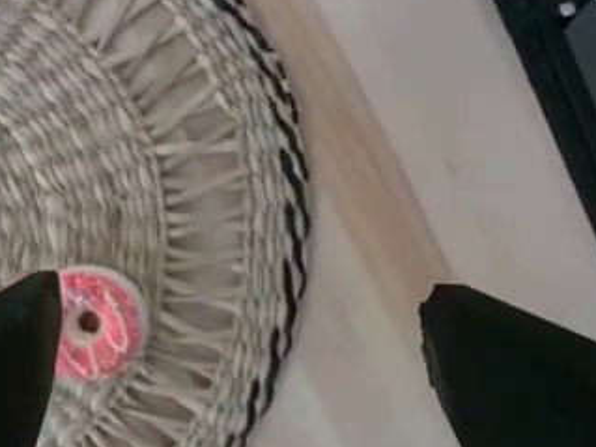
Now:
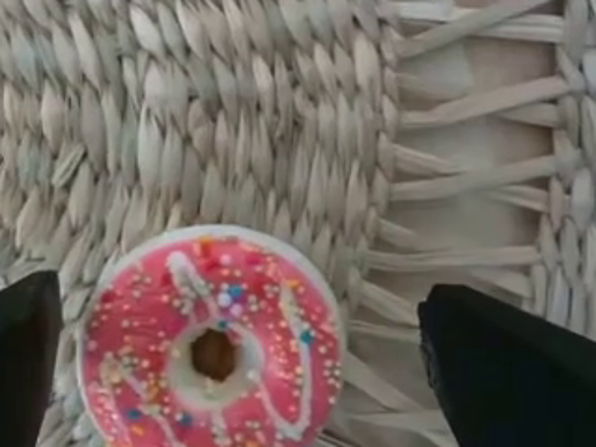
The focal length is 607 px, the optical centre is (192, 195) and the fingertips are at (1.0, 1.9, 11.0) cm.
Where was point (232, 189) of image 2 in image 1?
[93, 245]
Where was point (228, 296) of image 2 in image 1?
[81, 296]
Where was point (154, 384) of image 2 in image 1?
[61, 337]
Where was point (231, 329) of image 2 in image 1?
[92, 310]
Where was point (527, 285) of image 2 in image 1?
[242, 267]
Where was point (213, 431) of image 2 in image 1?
[88, 353]
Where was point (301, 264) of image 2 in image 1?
[116, 278]
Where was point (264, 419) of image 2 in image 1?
[108, 346]
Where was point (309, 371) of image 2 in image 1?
[123, 323]
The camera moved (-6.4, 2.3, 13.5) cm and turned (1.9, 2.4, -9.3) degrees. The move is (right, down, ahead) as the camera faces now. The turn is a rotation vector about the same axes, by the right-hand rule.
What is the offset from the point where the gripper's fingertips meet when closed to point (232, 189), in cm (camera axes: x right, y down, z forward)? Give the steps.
Same point in image 1: (93, 245)
Lens distortion: small
Without the rotation = (93, 245) rotated by (-1.9, -2.4, 9.3) degrees = (58, 247)
Parallax in x = 58 - 232 = -174 px
Pixels from centre = 58 - 192 = -134 px
Depth = (focal length * move right - pixels from centre * move ahead) / parallax = (607 * (-6.4) - (-134) * 13.5) / (-174) = (-3884.8 - (-1809)) / (-174) = -2075.8 / (-174) = 11.9 cm
Right of the camera = (x - centre x) * depth / focal length = (232 - 192) * 11.9 / 607 = 0.8 cm
Down from the camera = (y - centre y) * depth / focal length = (189 - 195) * 11.9 / 607 = -0.1 cm
From the fingertips = (right, down, depth) - fingertips = (0.8, -0.1, 11.9) - (1.0, 1.9, 11.0) = (-0.2, -2.0, 0.9) cm
Would closing now pinch that exact spot? no
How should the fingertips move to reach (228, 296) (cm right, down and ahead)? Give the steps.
Same point in image 1: (81, 296)
Lens distortion: small
Without the rotation = (81, 296) rotated by (-1.9, -2.4, 9.3) degrees = (37, 296)
Parallax in x = 37 - 228 = -191 px
Pixels from centre = 37 - 192 = -155 px
Depth = (focal length * move right - pixels from centre * move ahead) / parallax = (607 * (-6.4) - (-155) * 13.5) / (-191) = (-3884.8 - (-2092.5)) / (-191) = -1792.3 / (-191) = 9.4 cm
Right of the camera = (x - centre x) * depth / focal length = (228 - 192) * 9.4 / 607 = 0.6 cm
Down from the camera = (y - centre y) * depth / focal length = (296 - 195) * 9.4 / 607 = 1.6 cm
From the fingertips = (right, down, depth) - fingertips = (0.6, 1.6, 9.4) - (1.0, 1.9, 11.0) = (-0.4, -0.3, -1.6) cm
Would closing now pinch that exact spot? yes
